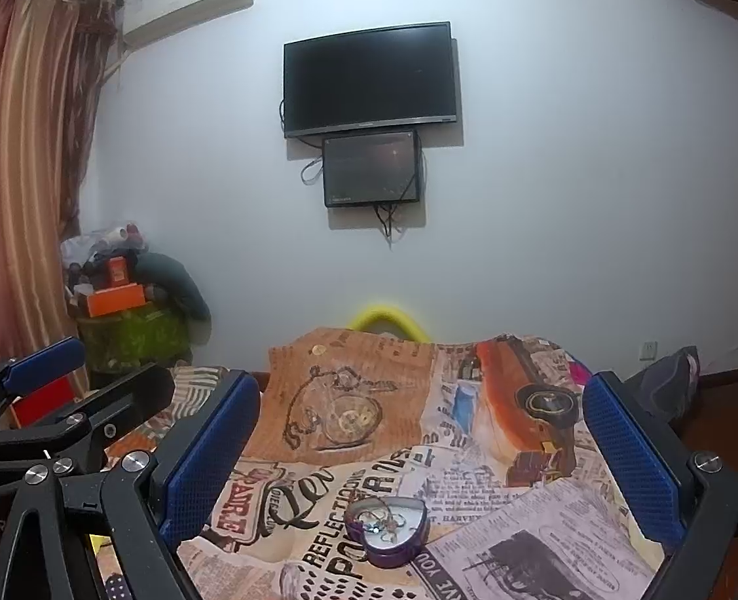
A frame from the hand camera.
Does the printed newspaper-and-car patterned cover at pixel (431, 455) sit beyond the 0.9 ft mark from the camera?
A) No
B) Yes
B
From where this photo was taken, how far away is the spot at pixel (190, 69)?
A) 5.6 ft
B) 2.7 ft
A
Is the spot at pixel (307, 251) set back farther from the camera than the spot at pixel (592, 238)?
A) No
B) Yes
B
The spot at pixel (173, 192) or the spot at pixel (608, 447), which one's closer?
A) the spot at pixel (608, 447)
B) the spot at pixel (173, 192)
A
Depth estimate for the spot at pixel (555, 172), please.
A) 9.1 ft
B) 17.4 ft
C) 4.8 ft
C
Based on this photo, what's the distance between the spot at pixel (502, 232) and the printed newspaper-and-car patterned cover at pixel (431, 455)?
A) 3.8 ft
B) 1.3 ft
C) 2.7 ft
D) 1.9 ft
A
